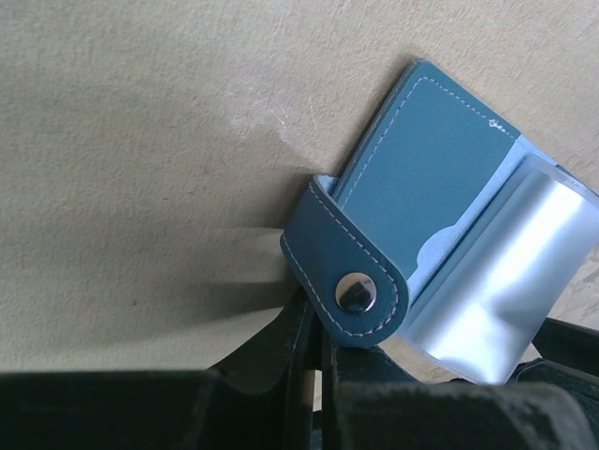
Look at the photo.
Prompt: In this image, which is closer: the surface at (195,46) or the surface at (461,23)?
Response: surface at (195,46)

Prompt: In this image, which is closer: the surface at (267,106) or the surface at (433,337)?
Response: surface at (267,106)

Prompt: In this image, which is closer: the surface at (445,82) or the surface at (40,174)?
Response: surface at (40,174)

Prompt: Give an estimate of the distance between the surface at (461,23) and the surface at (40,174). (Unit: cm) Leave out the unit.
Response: 11.3

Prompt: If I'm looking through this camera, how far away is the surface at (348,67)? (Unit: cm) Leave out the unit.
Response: 10.5

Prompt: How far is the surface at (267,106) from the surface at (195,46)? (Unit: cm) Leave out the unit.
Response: 2.1

